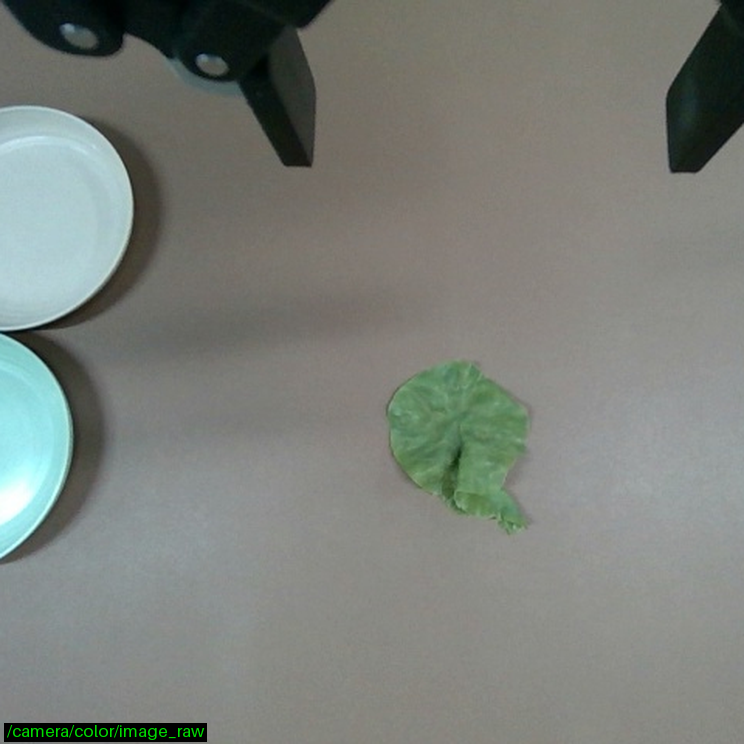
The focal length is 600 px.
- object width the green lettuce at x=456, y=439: 11.1 centimetres.
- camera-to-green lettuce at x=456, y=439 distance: 48.7 centimetres.
